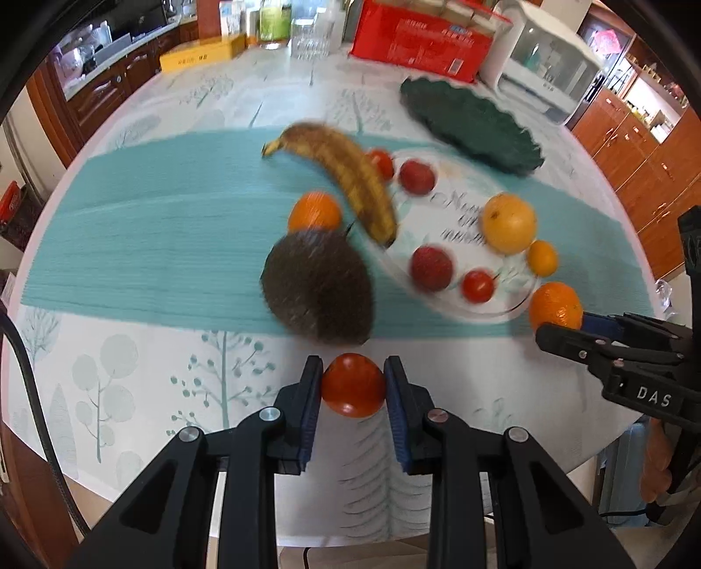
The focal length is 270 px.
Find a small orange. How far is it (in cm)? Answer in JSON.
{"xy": [314, 212], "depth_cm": 16.8}
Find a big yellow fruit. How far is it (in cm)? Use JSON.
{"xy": [509, 223], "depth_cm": 18.6}
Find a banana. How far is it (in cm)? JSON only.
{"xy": [345, 174], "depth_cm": 18.6}
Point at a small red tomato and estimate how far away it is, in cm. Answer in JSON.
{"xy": [352, 385], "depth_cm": 10.1}
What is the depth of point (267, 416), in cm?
7.2
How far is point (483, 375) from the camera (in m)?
0.176
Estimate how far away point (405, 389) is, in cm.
8.6
